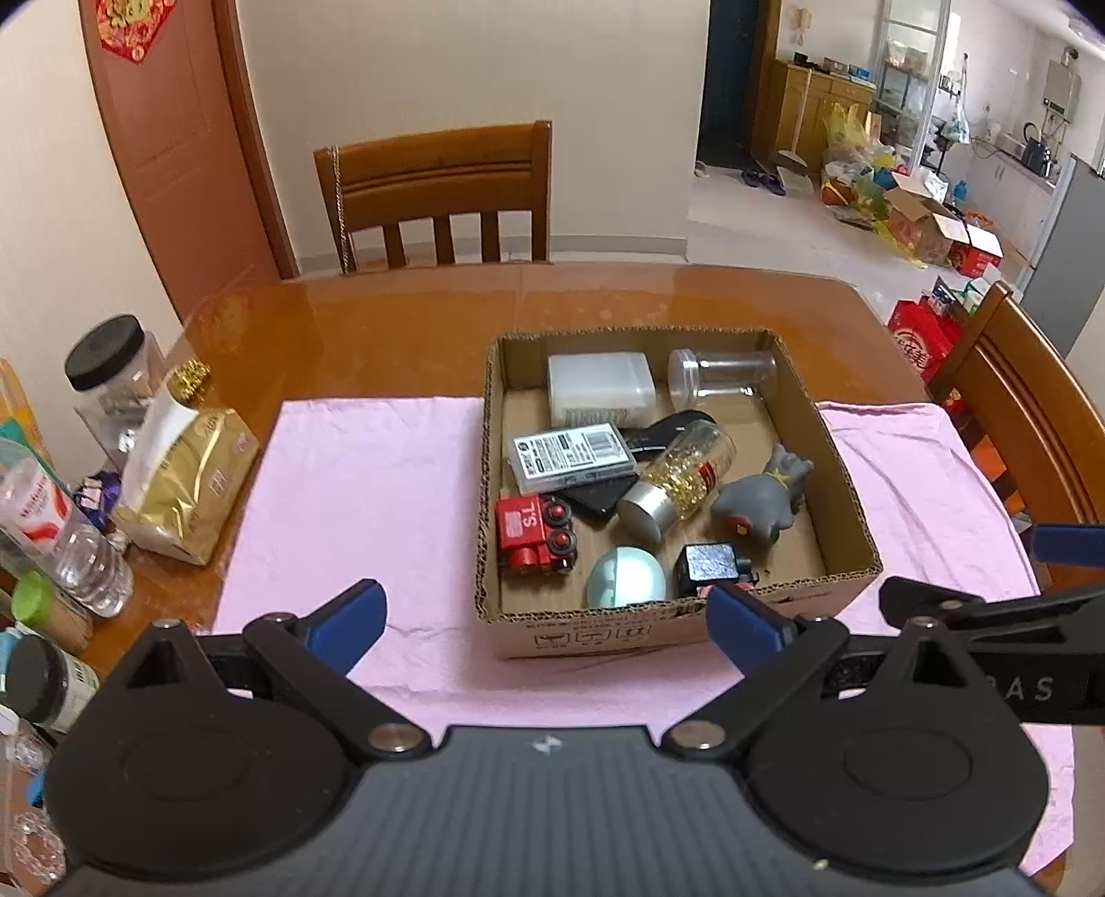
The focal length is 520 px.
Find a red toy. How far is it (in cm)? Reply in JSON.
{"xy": [535, 524], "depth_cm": 33.2}
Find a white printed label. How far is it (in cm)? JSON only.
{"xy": [588, 446], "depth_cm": 38.3}
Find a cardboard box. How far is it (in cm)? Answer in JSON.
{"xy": [822, 562], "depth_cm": 34.3}
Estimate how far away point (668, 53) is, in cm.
142.6
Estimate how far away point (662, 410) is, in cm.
44.1
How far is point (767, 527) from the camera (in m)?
0.319
